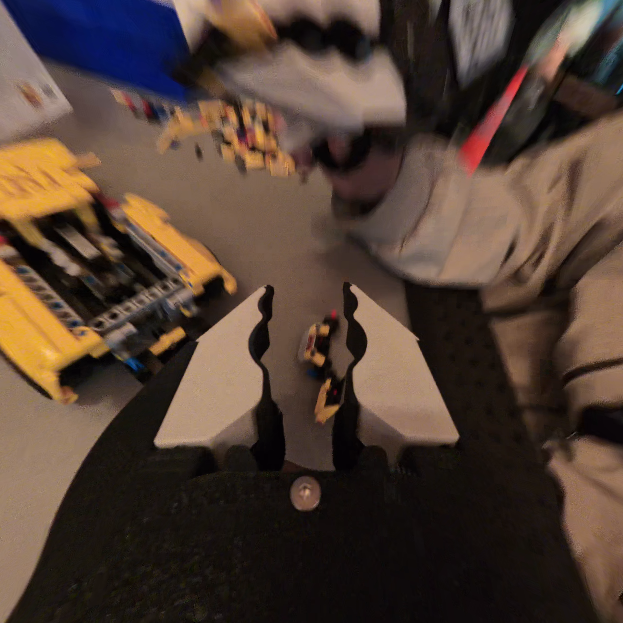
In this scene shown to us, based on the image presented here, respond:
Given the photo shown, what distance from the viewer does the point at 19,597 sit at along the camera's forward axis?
0.12m

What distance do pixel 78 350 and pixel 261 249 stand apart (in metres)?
0.18

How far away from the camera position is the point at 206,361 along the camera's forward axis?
84 mm

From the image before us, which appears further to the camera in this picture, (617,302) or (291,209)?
(291,209)

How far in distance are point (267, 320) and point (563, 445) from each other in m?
0.29

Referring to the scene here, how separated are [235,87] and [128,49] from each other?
15.31 inches

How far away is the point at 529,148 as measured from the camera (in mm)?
2495

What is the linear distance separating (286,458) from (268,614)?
0.16 metres

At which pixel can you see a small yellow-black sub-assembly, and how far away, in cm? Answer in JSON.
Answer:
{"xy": [320, 344], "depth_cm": 22.5}

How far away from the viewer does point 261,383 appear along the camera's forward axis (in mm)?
77

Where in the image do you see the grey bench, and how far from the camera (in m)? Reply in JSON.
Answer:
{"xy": [242, 219], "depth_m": 0.290}

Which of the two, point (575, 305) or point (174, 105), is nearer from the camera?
point (575, 305)

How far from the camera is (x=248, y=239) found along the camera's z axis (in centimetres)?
27.6

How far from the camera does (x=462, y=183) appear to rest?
264mm

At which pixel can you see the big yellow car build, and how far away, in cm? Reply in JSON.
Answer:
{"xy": [101, 269], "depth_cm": 17.2}

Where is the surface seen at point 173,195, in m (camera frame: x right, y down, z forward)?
(-0.147, -0.124, 0.279)

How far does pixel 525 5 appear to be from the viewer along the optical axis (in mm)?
127

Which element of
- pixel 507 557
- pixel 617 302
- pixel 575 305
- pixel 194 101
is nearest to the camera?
pixel 507 557

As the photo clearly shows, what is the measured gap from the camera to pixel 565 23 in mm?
2201

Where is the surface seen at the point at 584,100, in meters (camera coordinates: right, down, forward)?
(2.129, -1.648, 2.040)
